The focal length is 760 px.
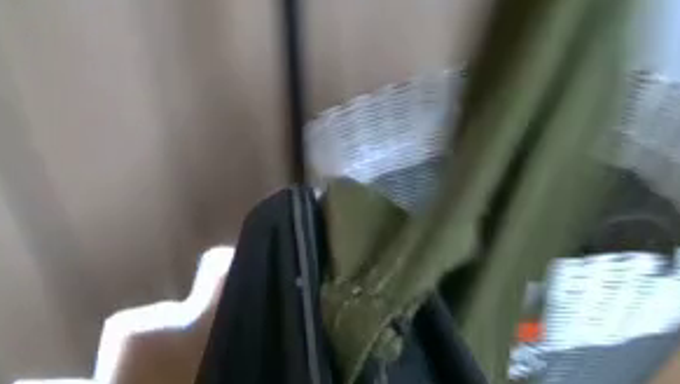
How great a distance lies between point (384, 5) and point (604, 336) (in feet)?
2.038

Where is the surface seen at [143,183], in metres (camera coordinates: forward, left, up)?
(1.000, 0.267, 0.011)

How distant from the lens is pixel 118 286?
1070mm

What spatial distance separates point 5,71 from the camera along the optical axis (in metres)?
0.777

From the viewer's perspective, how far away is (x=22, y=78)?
0.796 m

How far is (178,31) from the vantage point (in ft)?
2.989

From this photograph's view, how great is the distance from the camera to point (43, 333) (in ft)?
3.286

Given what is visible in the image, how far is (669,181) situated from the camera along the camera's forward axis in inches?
39.30

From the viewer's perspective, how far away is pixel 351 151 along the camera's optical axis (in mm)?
907

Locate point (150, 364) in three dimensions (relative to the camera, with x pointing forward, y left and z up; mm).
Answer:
(1138, 297, -265)

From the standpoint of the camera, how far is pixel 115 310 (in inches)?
43.14

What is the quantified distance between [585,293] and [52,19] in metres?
0.600

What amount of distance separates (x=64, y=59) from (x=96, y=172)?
16.7 centimetres

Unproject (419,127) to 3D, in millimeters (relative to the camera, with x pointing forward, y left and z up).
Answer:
(954, -90, 77)

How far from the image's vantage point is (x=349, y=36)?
1.162 metres
